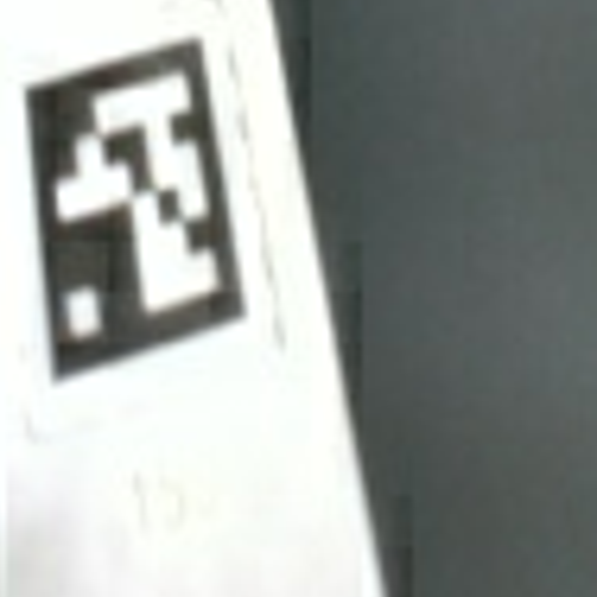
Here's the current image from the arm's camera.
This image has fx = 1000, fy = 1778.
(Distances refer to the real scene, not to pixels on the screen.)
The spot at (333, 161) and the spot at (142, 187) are 50 mm apart.
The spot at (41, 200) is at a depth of 99 mm.
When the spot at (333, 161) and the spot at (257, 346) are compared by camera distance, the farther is the spot at (333, 161).
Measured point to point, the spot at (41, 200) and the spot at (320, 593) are 35 mm apart.
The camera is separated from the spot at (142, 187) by 101 mm.
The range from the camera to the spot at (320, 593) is 94 mm.
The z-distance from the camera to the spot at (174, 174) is 102 mm.
